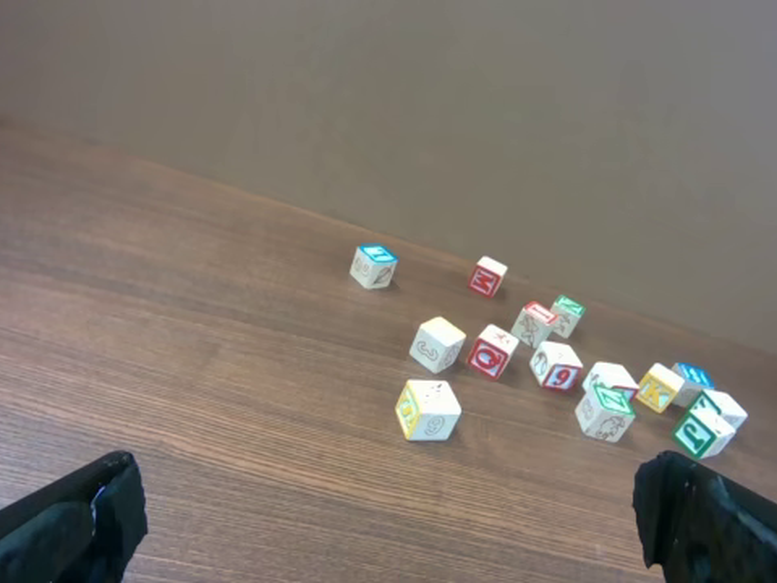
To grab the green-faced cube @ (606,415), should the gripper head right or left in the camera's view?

right

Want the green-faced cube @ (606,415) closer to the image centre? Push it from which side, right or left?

right

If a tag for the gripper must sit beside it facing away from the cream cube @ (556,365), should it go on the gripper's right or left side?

left

